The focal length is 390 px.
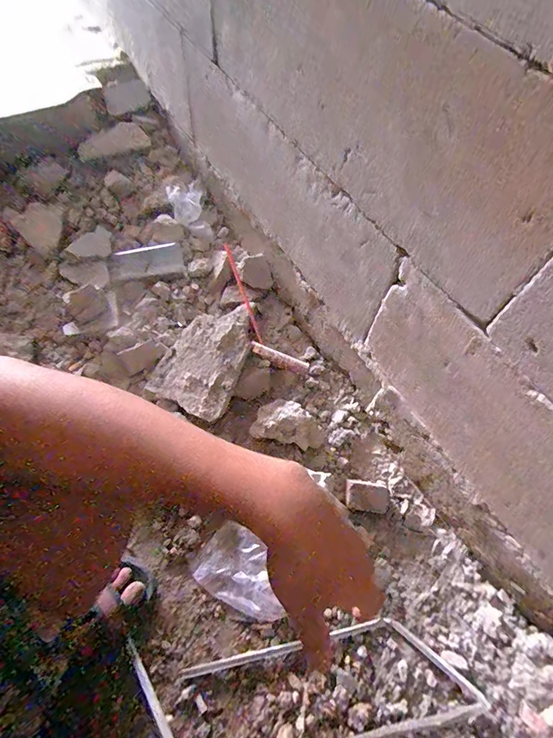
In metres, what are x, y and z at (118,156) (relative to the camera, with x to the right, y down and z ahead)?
(-0.341, -0.459, 0.848)

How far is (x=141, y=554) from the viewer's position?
1.994 feet

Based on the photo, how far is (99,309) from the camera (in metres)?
0.752

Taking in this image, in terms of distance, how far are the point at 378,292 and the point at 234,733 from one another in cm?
62.3

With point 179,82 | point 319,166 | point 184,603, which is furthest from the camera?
point 179,82

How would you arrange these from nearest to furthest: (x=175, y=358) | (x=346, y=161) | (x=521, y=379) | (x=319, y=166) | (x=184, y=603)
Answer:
(x=521, y=379) < (x=346, y=161) < (x=319, y=166) < (x=184, y=603) < (x=175, y=358)

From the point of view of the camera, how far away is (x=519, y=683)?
21.19 inches

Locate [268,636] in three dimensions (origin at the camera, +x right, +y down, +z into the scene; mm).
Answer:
(-11, 394, 578)

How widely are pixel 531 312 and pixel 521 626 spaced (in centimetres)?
48.8

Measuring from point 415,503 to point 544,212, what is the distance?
507 mm

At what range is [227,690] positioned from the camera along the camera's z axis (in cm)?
54.8

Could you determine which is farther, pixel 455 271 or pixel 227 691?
pixel 227 691

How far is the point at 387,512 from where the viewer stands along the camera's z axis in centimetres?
66.8

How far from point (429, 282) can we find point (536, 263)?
0.404 feet

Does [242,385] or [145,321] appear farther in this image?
[145,321]

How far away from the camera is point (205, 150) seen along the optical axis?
85.5 cm

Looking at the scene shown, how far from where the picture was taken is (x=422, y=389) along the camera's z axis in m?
0.546

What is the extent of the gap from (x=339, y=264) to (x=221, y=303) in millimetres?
312

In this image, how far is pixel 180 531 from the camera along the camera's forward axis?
0.636 meters

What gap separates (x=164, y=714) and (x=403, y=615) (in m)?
0.361

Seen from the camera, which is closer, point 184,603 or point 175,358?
point 184,603

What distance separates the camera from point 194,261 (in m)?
0.846

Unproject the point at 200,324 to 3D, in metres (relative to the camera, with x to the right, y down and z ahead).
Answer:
(-0.144, -0.084, 0.747)
